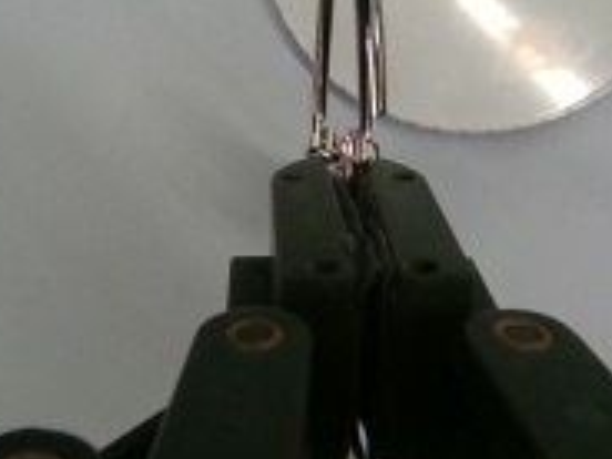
Seen from the camera, the spot at pixel (111, 307) lies at a depth of 0.315 m.
From the viewpoint of this photo, the spot at pixel (224, 184) is 0.305 m away.
The distance between the lens and the spot at pixel (181, 24) is 0.300 m.
The Euclidean distance from the spot at pixel (111, 307) to the spot at pixel (181, 24) measures 0.126 m.
The camera is separated from the spot at pixel (517, 184) by 0.295 m.
The real-world distance between the spot at pixel (224, 184) and the spot at pixel (517, 184) is approximately 0.120 m.
The real-world distance between the spot at pixel (493, 267) and the spot at pixel (473, 217) is approximately 0.022 m.
